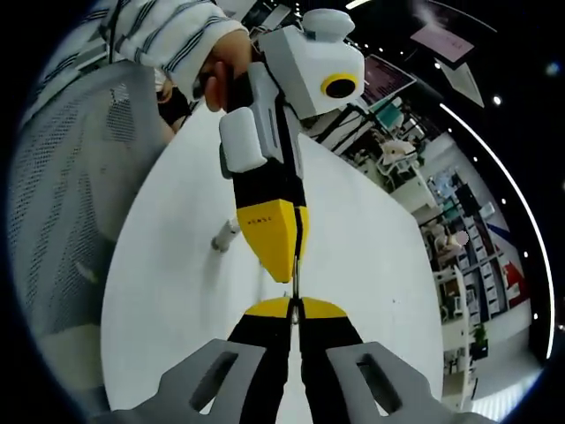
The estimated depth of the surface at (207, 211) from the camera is 24.4 cm.
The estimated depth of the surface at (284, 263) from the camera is 9.7 cm.
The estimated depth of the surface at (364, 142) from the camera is 211.0 cm.
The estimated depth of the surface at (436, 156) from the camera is 407.6 cm.
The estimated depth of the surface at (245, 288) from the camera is 22.4 cm.
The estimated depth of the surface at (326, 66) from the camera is 9.0 cm.
